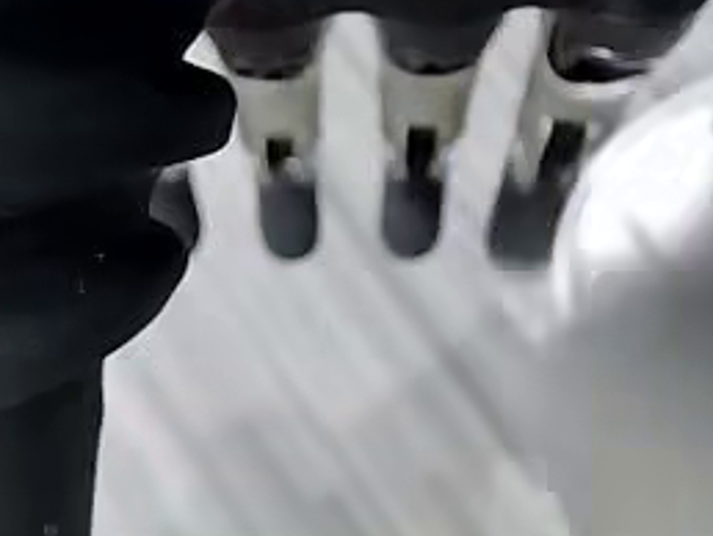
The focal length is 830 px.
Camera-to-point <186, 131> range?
67mm
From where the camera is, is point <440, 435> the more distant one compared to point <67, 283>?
Yes
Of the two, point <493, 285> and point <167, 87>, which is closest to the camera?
Point <167, 87>
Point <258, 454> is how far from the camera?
620mm
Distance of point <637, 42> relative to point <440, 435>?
490mm
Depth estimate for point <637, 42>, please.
140mm
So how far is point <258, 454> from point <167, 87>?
580mm
